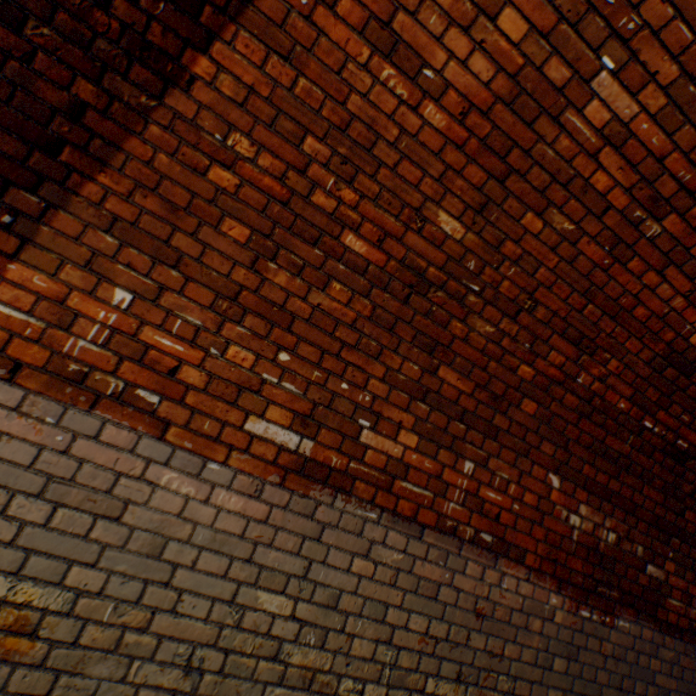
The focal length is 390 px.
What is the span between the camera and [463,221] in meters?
2.23

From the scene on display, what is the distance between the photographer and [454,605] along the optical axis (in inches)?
93.0

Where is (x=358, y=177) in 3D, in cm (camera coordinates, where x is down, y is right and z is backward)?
(-90, 6, -204)

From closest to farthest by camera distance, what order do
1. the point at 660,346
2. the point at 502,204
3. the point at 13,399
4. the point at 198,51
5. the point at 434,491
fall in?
1. the point at 13,399
2. the point at 198,51
3. the point at 502,204
4. the point at 434,491
5. the point at 660,346

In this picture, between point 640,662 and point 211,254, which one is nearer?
point 211,254

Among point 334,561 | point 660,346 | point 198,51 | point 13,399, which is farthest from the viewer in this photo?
point 660,346

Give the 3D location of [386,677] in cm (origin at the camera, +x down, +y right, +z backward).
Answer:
(178, 21, -211)

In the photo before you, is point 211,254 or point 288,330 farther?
point 288,330

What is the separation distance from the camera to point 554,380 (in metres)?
2.73

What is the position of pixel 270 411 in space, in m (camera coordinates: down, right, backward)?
(0.33, -0.40, -2.01)

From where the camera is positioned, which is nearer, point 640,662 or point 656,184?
point 656,184

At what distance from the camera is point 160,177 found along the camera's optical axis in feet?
5.95

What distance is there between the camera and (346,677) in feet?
6.62

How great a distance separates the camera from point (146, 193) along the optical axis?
1800 mm

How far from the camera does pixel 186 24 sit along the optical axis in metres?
1.69

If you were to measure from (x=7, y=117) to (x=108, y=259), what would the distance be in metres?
0.68

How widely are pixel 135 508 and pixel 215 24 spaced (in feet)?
7.11

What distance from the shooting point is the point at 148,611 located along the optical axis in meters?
1.68

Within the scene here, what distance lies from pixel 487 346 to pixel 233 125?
1.91 m

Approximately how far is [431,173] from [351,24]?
0.76 m

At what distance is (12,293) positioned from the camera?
5.23 ft

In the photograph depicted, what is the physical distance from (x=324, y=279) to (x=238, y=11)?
4.08 ft

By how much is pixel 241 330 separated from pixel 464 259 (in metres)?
1.36
